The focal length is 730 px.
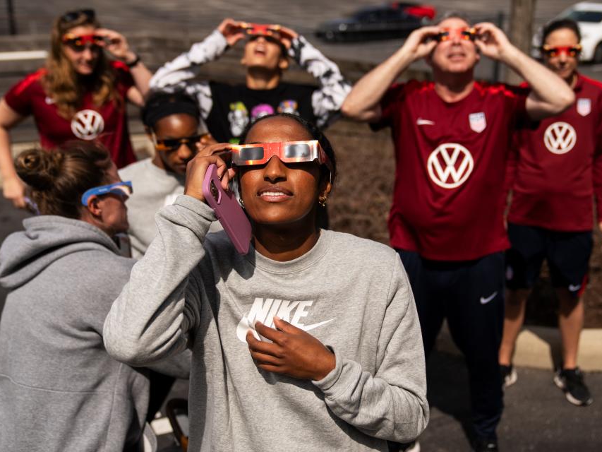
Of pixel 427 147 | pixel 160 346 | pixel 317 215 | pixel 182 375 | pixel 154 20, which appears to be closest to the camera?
pixel 160 346

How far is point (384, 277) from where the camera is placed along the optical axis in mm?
2045

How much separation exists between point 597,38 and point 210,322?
2052cm

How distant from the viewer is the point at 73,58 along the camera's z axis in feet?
14.3

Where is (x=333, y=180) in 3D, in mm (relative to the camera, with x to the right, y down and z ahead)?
(100, -140, 2233)

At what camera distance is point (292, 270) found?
6.67 ft

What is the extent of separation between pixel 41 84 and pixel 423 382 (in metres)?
3.34

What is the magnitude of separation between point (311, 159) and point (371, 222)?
15.6ft

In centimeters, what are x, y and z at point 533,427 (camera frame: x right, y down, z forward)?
(133, 115, 411)

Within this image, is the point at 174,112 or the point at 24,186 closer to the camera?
the point at 174,112

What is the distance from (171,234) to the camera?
183 centimetres

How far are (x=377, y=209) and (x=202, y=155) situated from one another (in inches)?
205

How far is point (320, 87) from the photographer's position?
4.18m

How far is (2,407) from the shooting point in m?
2.57

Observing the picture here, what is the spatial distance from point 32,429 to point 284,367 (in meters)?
1.14

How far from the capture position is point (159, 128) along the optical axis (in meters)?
3.59

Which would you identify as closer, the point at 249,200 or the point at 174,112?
the point at 249,200

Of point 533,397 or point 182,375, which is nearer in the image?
point 182,375

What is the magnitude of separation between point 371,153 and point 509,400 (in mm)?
5140

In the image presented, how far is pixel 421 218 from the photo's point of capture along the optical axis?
137 inches

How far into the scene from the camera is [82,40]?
432 centimetres

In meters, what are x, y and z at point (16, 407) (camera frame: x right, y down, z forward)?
(-0.98, 0.62, 2.51)

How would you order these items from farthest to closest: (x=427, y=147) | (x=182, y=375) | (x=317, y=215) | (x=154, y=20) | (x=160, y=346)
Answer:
(x=154, y=20)
(x=427, y=147)
(x=182, y=375)
(x=317, y=215)
(x=160, y=346)
